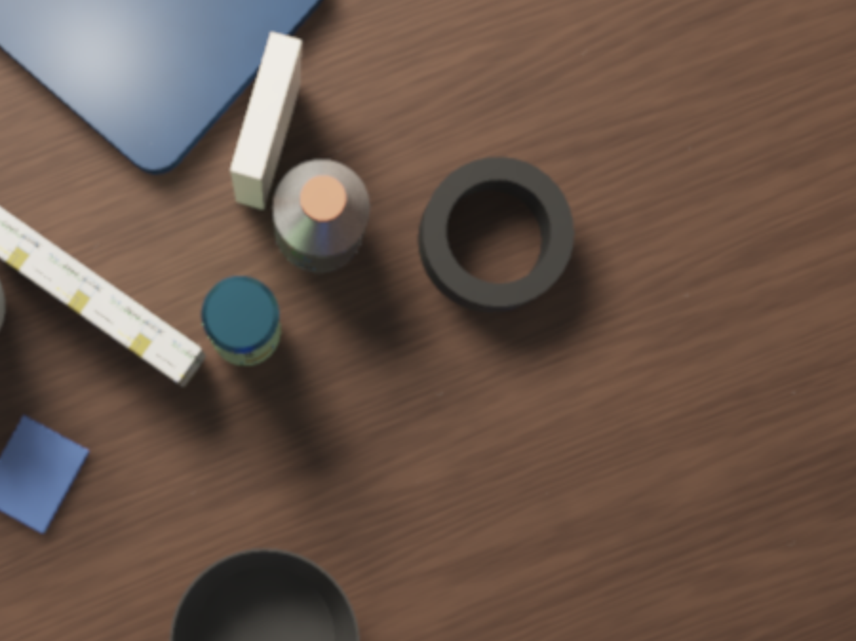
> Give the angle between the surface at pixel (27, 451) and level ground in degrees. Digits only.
0
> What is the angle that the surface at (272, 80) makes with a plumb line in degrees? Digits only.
90
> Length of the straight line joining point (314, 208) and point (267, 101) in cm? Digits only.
8.3
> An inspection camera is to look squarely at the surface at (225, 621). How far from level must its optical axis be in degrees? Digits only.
90
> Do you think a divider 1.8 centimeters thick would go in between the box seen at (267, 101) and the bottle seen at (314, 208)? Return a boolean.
False
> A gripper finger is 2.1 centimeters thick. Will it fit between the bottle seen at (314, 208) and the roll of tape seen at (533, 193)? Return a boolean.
True
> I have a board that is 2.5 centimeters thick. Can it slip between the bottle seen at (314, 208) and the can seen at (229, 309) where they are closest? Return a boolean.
True
